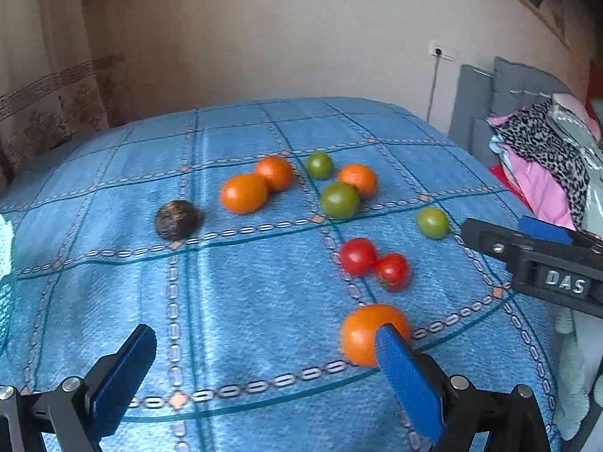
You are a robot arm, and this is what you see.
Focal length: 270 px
the large green tomato at x=340, y=198_width: 33 millimetres
distance camera to the blue patterned cloth: 122 millimetres
